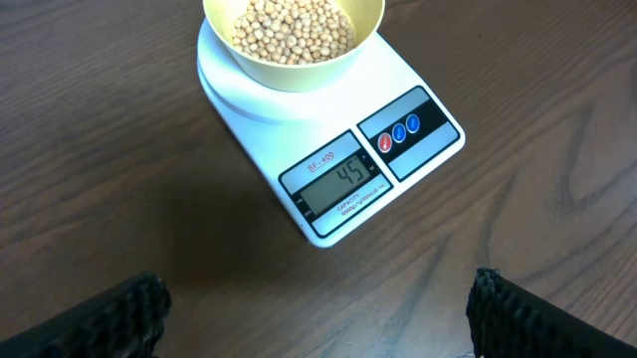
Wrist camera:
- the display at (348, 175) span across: 20 mm
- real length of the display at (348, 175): 51 mm
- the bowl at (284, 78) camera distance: 206 mm
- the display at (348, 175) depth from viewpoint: 239 mm
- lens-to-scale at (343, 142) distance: 245 mm
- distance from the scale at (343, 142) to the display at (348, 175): 26 mm
